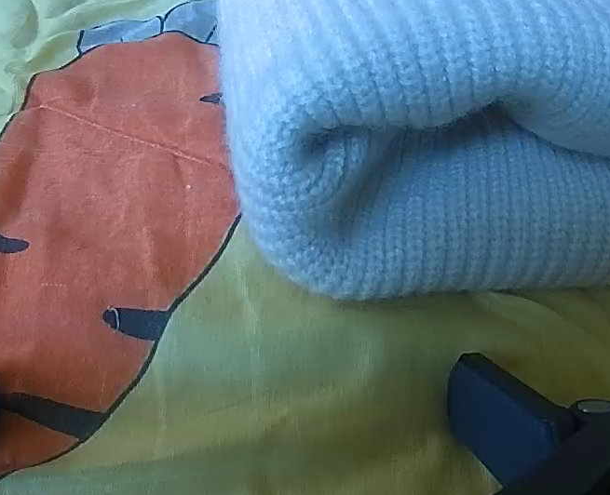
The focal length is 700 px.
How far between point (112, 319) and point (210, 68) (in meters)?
0.115

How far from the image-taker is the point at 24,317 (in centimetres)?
16.3

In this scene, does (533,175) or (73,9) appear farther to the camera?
(73,9)

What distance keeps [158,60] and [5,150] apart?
0.070m

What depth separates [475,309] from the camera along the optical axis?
17.2cm

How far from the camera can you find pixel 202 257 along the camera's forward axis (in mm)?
181

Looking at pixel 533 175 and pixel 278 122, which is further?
pixel 533 175

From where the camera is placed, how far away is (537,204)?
0.163m

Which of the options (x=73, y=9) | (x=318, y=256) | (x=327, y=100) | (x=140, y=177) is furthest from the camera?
(x=73, y=9)

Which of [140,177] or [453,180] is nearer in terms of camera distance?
[453,180]

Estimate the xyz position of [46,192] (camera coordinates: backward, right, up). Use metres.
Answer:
(-0.195, -0.076, 0.016)

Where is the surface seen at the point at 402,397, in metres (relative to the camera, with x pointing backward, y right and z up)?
(-0.155, 0.022, -0.034)

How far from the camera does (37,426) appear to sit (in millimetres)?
144

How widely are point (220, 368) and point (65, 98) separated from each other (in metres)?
0.125

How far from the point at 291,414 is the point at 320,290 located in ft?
0.104

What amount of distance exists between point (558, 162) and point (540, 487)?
0.104 metres

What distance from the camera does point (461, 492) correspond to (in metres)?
0.141

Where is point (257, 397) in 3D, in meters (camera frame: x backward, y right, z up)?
(-0.153, -0.010, -0.034)

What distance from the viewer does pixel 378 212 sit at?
16.3cm

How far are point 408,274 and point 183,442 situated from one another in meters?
0.064

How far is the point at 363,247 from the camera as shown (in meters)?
0.163

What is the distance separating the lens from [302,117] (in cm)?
14.0

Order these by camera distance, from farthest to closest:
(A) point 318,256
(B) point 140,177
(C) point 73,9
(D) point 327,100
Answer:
(C) point 73,9, (B) point 140,177, (A) point 318,256, (D) point 327,100
